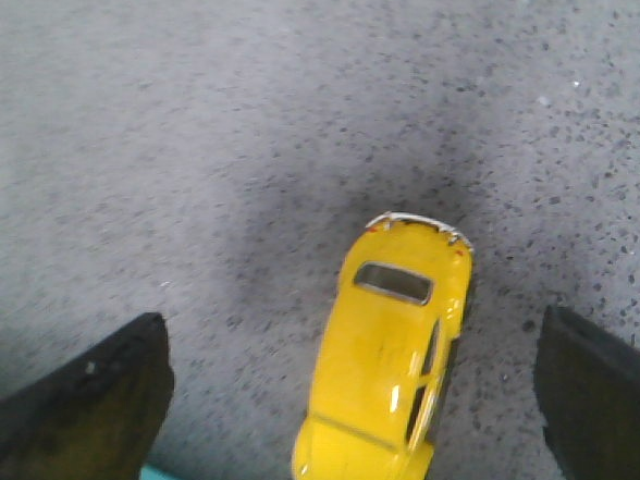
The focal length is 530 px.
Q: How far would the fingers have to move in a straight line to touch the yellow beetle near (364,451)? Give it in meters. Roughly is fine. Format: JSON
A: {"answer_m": 0.07}
